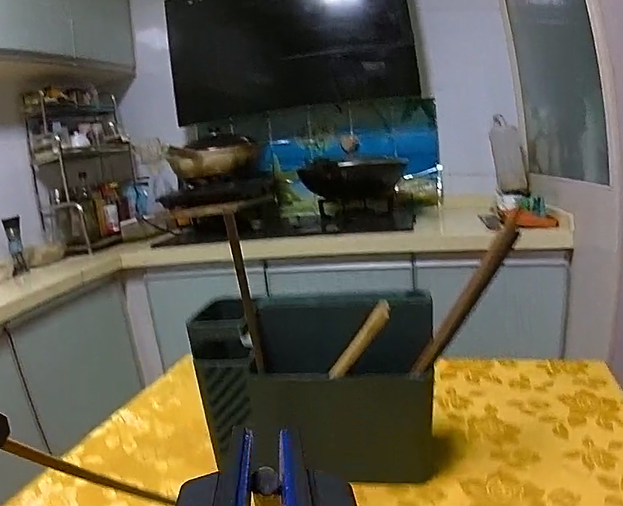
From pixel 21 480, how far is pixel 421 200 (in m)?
1.459

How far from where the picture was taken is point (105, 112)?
1625 millimetres

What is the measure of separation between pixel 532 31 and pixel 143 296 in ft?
4.473

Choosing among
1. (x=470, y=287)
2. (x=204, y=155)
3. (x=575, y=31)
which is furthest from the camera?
(x=204, y=155)

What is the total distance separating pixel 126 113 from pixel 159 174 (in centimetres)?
33.8

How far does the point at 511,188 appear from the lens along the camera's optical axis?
1386 mm

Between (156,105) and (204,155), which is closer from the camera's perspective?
(204,155)

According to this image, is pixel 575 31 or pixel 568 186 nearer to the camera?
pixel 575 31

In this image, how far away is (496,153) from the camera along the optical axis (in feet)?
4.638

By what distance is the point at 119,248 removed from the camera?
1395mm

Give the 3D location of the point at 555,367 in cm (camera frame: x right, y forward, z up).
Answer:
(34.3, 56.3, -14.4)

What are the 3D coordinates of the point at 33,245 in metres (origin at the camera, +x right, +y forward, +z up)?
(-0.893, 1.307, 0.053)

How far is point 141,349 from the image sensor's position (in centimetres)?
130.0

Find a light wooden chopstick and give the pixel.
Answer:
(90, 473)

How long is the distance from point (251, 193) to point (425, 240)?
55.1 cm

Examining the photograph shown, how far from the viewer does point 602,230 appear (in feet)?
2.515

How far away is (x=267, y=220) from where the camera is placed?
147.5cm

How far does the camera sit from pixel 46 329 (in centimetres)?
94.6
